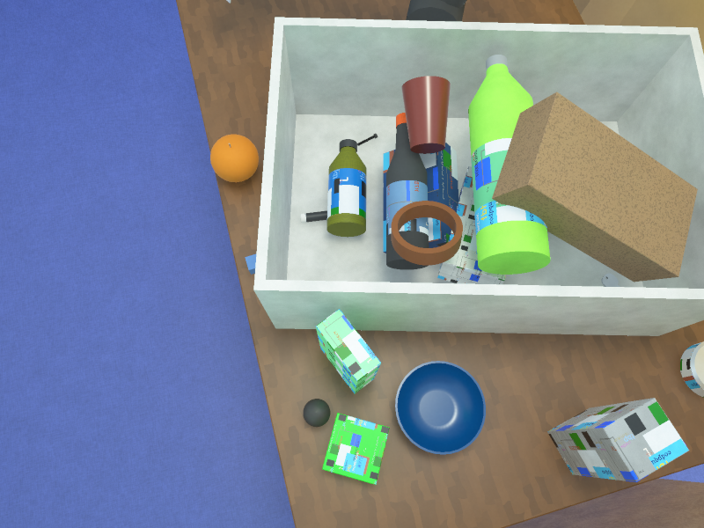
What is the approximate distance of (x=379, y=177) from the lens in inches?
36.79

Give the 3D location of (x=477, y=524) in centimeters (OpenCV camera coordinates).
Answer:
(17.6, 36.6, 76.7)

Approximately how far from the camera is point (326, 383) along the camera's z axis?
82.6 centimetres

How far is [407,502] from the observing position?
0.775 meters

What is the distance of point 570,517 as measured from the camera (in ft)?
3.633

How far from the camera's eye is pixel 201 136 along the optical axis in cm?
168.3

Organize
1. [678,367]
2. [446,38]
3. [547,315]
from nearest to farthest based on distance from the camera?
[547,315]
[446,38]
[678,367]

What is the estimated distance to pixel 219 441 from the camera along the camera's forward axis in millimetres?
1401

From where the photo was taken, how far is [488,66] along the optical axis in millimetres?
781

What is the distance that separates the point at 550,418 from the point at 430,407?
180 millimetres

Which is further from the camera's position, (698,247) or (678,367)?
(678,367)

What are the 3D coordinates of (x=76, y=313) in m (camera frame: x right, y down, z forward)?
(-0.759, 0.137, 1.502)

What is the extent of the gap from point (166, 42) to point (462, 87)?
127.6cm

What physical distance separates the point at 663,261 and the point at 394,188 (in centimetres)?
35.5

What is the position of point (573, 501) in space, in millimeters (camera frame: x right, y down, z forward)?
(316, 338, 779)

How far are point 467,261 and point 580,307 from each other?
0.517 feet

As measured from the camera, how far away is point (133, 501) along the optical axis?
1354 mm

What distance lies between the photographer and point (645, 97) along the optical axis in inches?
34.81

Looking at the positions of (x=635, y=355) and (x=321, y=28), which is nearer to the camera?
(x=321, y=28)

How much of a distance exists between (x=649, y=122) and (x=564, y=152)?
13.46 inches

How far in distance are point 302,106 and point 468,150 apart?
30.0cm

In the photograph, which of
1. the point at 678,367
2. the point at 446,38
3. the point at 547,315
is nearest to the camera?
the point at 547,315
